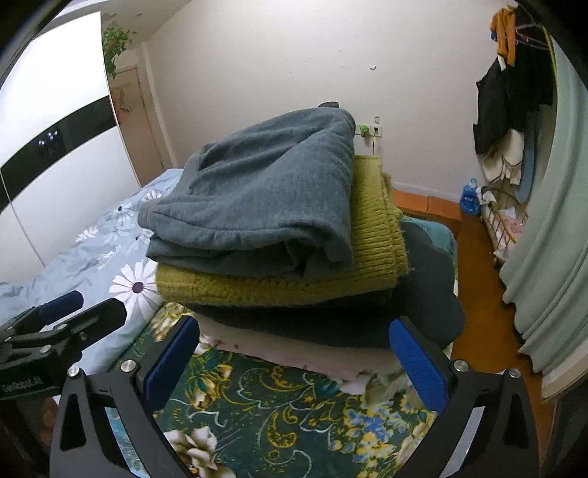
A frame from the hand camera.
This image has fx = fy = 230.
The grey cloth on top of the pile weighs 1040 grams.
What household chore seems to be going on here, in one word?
Laundry
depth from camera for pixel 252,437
26.1 centimeters
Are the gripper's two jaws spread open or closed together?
The gripper's jaws are spread open.
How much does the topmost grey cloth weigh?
1040 grams
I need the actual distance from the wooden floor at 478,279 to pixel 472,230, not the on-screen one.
43.8 centimeters
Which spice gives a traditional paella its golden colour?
Saffron
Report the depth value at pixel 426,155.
127.7 centimeters
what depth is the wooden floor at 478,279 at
91.8 centimeters
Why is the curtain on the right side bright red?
The curtain isn't red; it is a pale greyish green.
